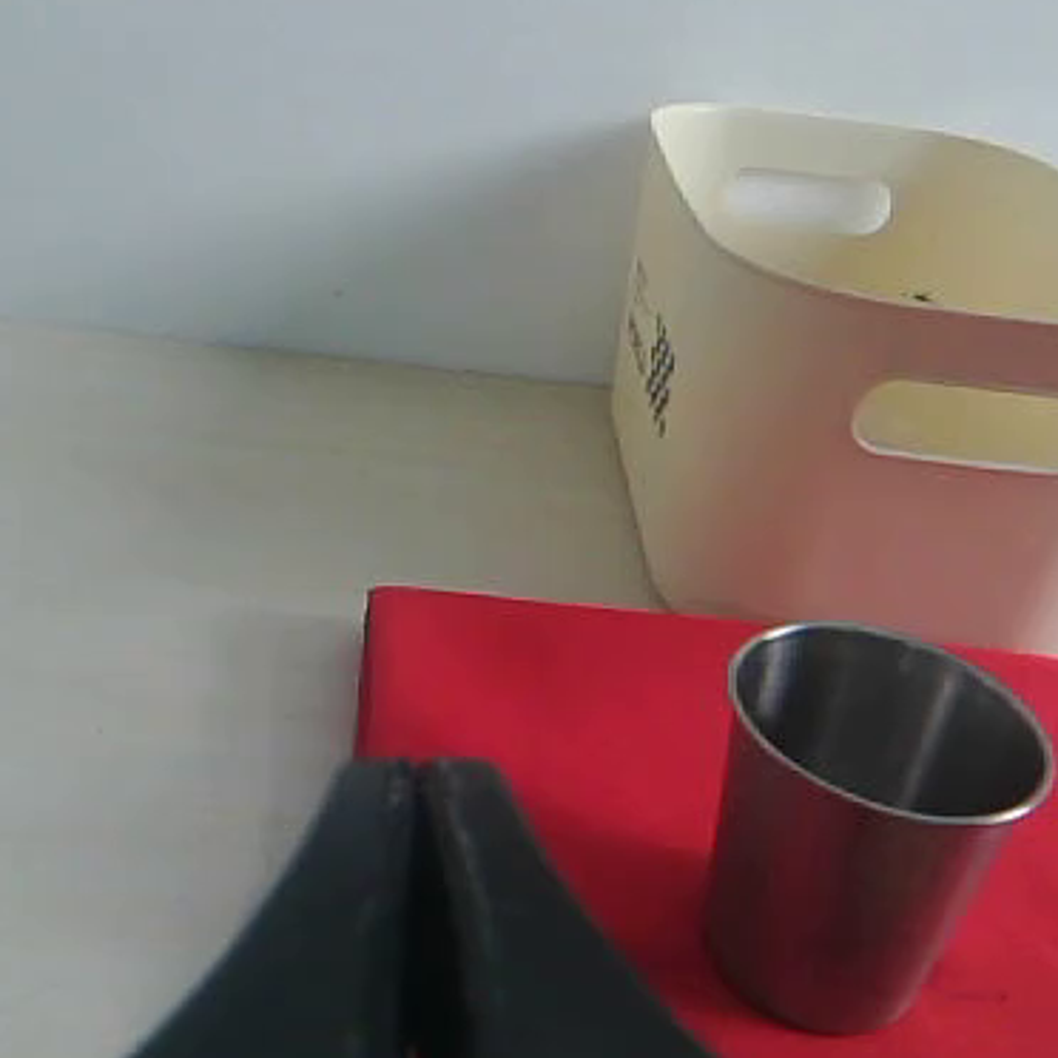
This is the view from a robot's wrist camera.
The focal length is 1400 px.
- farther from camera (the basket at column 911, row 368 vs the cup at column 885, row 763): basket
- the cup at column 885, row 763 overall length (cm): 9.7
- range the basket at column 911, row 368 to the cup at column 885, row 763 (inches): 5.3
